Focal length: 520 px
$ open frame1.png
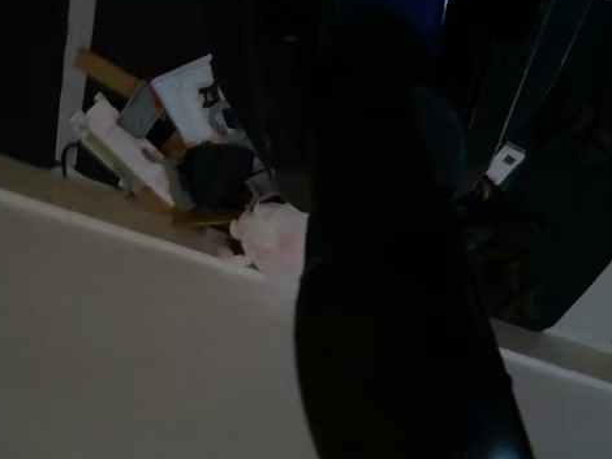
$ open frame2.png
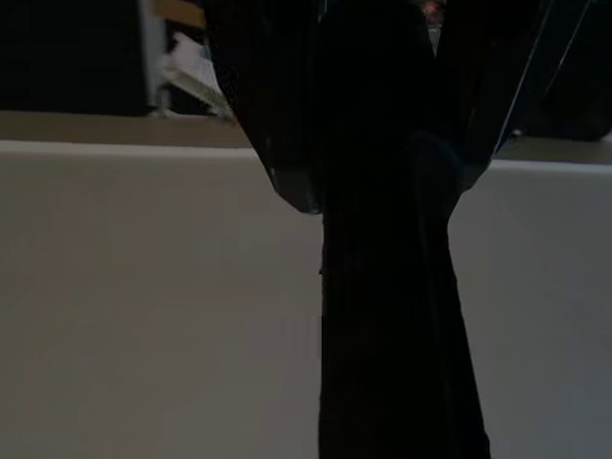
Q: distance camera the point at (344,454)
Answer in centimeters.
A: 6.1
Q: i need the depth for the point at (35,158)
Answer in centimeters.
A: 87.8
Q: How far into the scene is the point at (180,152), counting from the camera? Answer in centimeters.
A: 92.9
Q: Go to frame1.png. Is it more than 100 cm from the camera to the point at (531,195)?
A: no
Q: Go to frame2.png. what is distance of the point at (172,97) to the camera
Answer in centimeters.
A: 96.1
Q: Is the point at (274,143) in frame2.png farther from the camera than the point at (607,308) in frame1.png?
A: no
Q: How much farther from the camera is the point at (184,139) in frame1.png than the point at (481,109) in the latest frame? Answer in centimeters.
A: 74.0
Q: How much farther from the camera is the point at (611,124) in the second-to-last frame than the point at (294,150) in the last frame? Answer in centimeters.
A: 68.8
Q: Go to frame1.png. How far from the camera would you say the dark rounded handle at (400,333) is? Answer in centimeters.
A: 6.2
